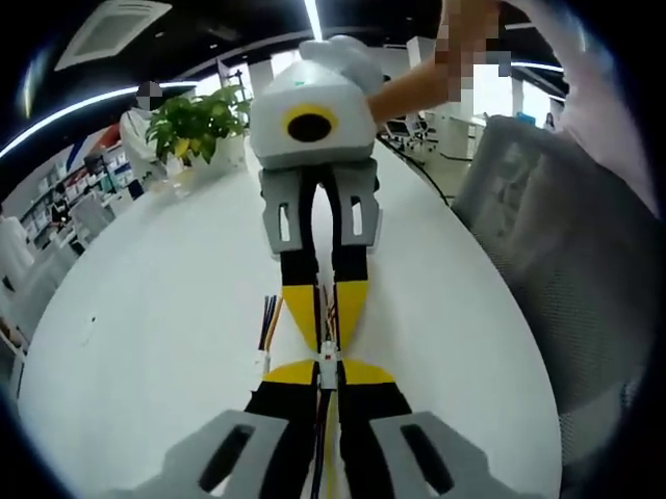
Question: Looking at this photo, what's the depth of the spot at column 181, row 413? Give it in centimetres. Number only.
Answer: 11.2

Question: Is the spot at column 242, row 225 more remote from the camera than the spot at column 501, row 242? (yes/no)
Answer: Yes

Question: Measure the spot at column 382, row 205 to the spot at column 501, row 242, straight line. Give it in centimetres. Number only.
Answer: 18.4

